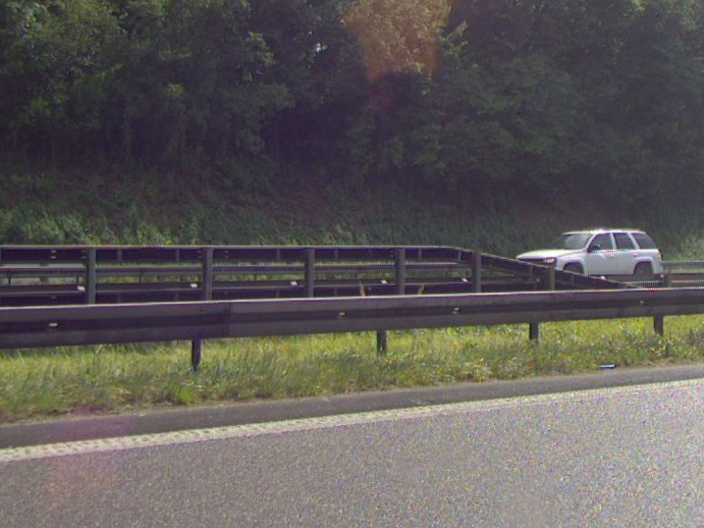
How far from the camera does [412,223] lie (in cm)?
4090

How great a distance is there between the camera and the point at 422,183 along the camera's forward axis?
4512cm

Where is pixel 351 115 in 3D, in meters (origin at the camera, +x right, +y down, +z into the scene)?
(-0.09, -6.32, 42.49)

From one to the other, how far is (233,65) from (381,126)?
24.4ft

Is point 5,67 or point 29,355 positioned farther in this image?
point 5,67

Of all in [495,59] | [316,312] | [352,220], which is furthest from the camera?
[495,59]

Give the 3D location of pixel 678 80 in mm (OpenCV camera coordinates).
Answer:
(17031, -9225, 51452)

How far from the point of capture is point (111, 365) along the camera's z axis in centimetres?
770

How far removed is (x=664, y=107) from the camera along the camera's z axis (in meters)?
51.2

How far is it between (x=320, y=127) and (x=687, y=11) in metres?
21.9

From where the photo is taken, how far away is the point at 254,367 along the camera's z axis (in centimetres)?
804

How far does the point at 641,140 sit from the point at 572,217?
19.3 feet

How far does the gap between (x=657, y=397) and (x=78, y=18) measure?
3277 cm

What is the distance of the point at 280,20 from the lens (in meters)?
41.5

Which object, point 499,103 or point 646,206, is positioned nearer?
point 499,103

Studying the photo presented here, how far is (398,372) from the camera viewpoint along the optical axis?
341 inches

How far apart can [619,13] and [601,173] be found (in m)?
7.79

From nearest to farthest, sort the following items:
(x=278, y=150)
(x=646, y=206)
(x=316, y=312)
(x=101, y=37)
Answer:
(x=316, y=312) → (x=101, y=37) → (x=278, y=150) → (x=646, y=206)

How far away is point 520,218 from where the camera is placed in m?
45.4

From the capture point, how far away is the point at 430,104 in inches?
1687

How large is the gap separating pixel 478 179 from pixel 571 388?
3854 cm

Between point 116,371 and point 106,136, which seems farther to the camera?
point 106,136

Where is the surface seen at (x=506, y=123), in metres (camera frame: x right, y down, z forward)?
(7.37, -6.58, 47.03)
